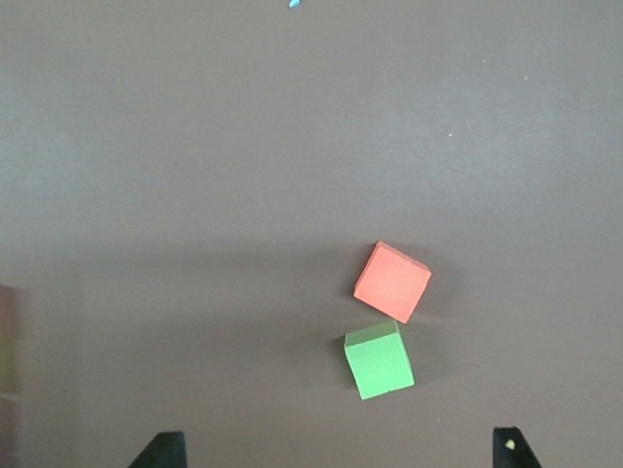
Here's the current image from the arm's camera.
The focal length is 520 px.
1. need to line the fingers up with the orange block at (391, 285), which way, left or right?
right
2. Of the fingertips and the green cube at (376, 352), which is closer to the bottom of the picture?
the fingertips
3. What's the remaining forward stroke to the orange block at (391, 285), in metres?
0.370 metres
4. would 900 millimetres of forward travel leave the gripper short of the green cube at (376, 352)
nope
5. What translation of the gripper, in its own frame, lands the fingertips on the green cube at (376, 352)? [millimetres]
right 16 millimetres / down 94 millimetres / forward 370 millimetres
